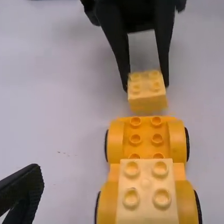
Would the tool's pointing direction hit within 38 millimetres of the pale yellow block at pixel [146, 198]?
Yes
